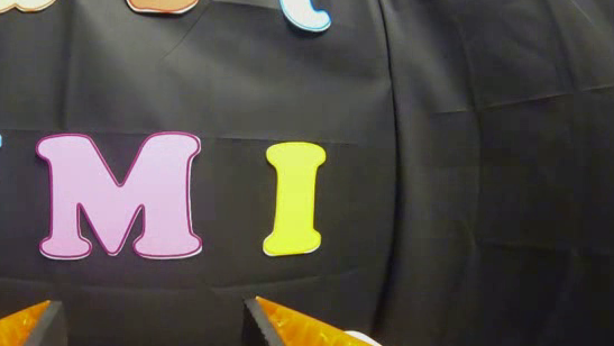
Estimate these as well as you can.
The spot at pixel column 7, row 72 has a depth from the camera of fifty-seven centimetres.
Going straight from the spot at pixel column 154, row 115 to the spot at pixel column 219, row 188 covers twenty-three centimetres.
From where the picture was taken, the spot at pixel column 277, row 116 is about eighty-seven centimetres away.
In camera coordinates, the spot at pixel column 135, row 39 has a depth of seventy-one centimetres.
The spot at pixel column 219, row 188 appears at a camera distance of seventy-nine centimetres.
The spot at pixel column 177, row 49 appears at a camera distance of seventy-six centimetres.
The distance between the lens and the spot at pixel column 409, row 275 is one hundred one centimetres.
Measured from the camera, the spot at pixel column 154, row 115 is seventy-three centimetres away.
